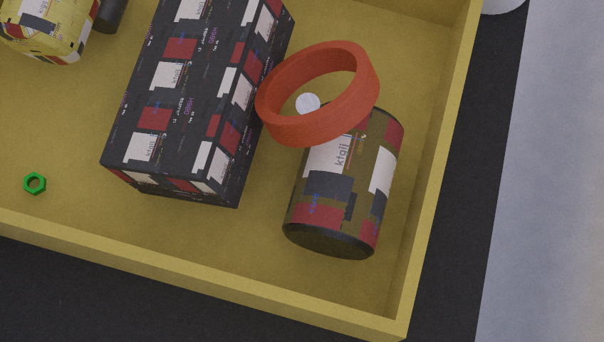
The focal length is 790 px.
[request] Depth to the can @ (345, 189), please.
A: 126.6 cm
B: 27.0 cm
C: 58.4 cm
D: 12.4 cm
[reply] C
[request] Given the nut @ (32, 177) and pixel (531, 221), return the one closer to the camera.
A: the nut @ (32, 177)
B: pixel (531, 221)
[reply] A
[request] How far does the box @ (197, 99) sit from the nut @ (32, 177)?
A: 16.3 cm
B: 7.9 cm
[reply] A
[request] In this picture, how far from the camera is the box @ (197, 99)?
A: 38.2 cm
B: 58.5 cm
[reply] B
